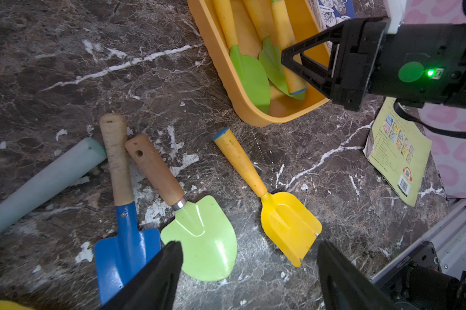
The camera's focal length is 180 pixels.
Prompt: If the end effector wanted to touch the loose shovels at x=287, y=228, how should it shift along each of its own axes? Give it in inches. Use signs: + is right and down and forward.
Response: [+2.2, +4.9, +4.7]

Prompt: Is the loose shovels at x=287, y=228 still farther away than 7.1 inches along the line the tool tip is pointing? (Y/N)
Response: N

